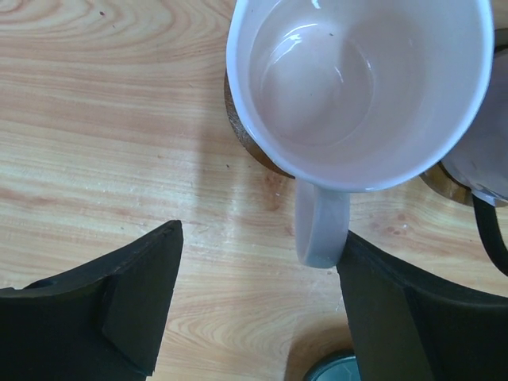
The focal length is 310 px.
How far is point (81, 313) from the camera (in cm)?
6.6
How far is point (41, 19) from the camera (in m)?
0.183
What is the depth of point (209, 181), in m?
0.206
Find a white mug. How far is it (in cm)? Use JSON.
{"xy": [355, 93], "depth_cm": 18.5}
